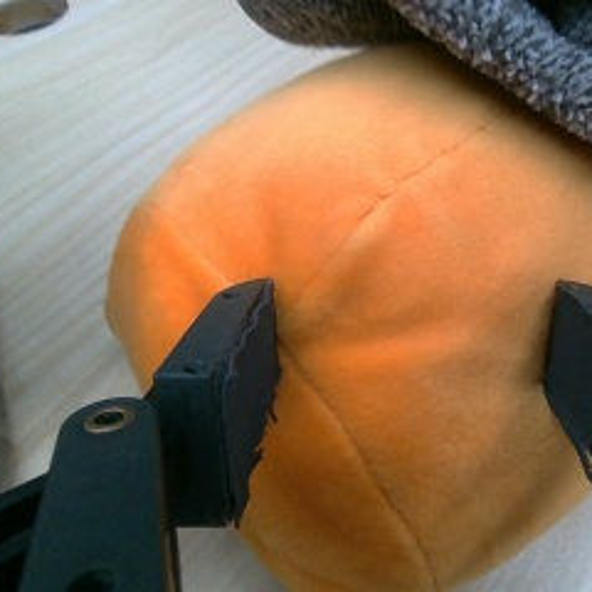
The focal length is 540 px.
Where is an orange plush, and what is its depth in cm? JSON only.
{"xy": [383, 191], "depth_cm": 9.1}
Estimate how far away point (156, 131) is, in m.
0.250
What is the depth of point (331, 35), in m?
0.126
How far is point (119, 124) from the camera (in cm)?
25.4
